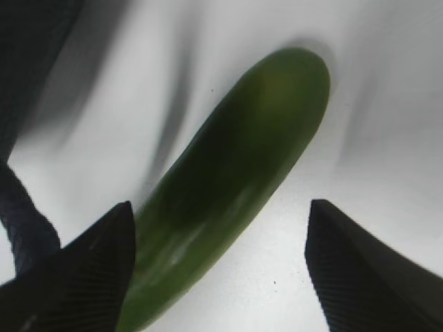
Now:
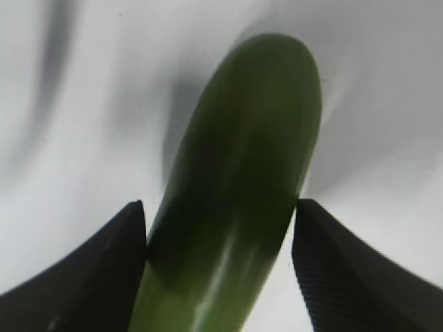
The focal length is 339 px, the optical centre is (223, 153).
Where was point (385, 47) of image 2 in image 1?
[419, 112]
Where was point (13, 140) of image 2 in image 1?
[121, 181]
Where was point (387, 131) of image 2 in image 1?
[427, 181]
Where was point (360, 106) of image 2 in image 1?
[400, 160]
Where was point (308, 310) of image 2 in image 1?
on the gripper
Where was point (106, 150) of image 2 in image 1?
hidden
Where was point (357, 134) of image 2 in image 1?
[400, 184]
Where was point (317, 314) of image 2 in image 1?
on the gripper
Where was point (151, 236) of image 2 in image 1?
on the gripper
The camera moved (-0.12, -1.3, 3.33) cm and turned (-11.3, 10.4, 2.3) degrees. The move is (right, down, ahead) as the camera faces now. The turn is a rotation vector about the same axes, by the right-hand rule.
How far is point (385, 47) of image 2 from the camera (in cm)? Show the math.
Same point in image 1: (419, 112)
Lens distortion: small
Corrected for the turn = (419, 112) rotated by (11.3, -10.4, -2.3) degrees = (347, 41)
Shift in x = 347 − 385 = -38 px
Pixels from centre = 347 − 223 = 124 px
Depth = (focal length × move right − pixels from centre × move ahead) / shift = (339 × (-0.12) − 124 × 3.33) / (-38) = (-40.68 − 412.92) / (-38) = -453.6 / (-38) = 11.9 cm
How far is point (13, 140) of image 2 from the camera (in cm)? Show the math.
Same point in image 1: (121, 181)
Lens distortion: small
Corrected for the turn = (121, 181) rotated by (11.3, -10.4, -2.3) degrees = (49, 119)
Shift in x = 49 − 13 = 36 px
Pixels from centre = 49 − 223 = -174 px
Depth = (focal length × move right − pixels from centre × move ahead) / shift = (339 × (-0.12) − (-174) × 3.33) / 36 = (-40.68 − (-579.42)) / 36 = 538.74 / 36 = 15.0 cm
